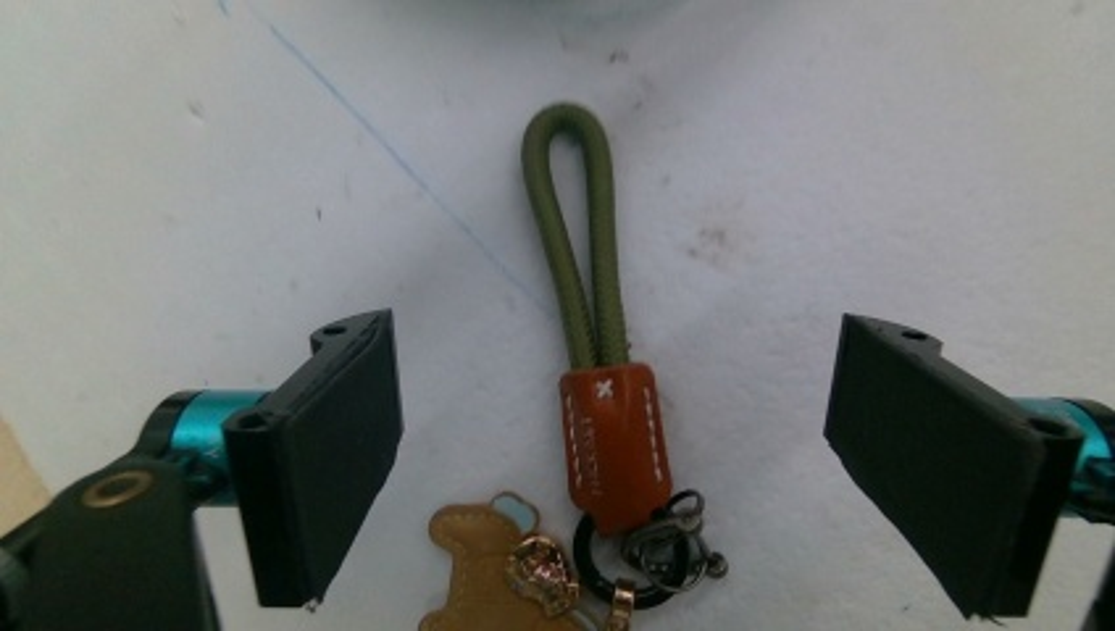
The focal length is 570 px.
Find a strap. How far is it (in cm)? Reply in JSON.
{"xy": [593, 343], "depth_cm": 14.1}
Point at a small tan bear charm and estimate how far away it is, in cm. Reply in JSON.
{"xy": [482, 532], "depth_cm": 14.0}
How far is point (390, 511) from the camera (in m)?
0.15
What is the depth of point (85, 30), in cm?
16.7
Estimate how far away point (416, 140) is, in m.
0.15
